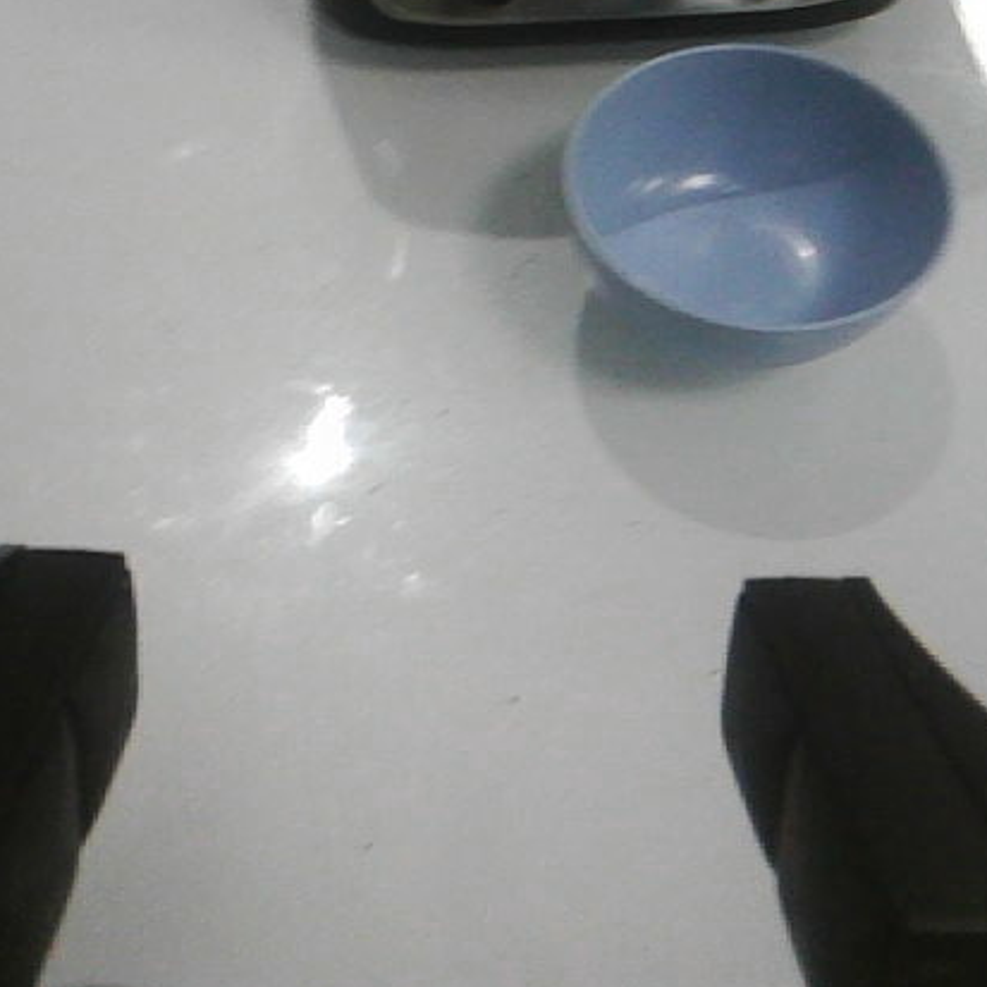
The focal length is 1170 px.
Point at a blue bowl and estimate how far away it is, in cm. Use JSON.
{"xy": [761, 199], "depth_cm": 47.0}
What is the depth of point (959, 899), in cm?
7.2
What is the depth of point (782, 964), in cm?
32.3
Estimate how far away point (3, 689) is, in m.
0.09
